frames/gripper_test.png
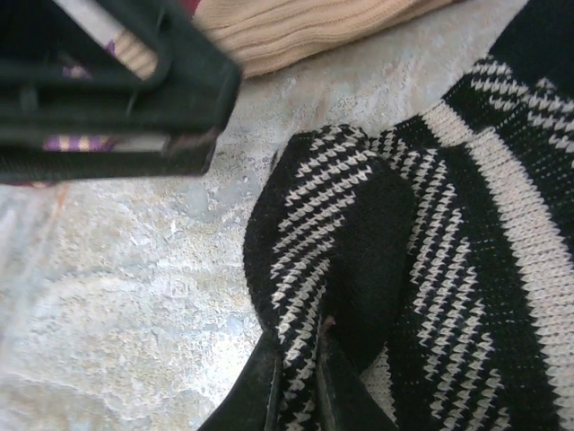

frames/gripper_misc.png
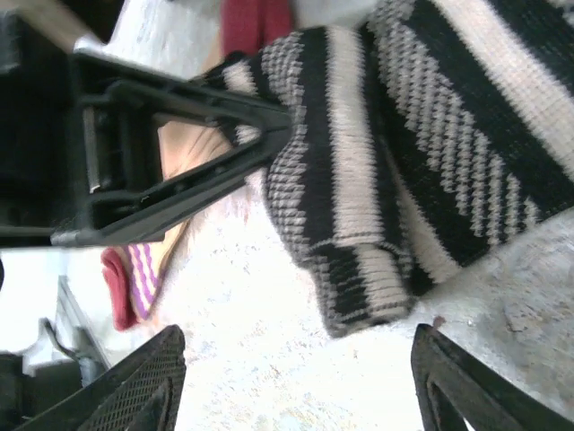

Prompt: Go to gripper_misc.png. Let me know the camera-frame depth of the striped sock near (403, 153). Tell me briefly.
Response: About 11.6 cm from the camera.

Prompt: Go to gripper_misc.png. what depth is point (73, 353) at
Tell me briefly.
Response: About 51.2 cm.

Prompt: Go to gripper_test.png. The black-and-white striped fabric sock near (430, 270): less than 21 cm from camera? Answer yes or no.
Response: yes

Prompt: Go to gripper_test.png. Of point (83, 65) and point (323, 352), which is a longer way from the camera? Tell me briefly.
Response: Point (83, 65) is the more distant one.

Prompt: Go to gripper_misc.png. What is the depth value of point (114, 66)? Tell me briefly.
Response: Somewhere near 11.7 cm.

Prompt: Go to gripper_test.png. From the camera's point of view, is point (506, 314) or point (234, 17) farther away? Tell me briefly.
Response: It would be point (234, 17).

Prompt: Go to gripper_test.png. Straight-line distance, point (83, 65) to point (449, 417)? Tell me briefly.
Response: Best guess: 15.1 cm.

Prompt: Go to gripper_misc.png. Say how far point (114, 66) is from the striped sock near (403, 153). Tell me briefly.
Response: 10.1 cm

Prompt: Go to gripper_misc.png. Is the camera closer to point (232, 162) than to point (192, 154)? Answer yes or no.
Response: yes

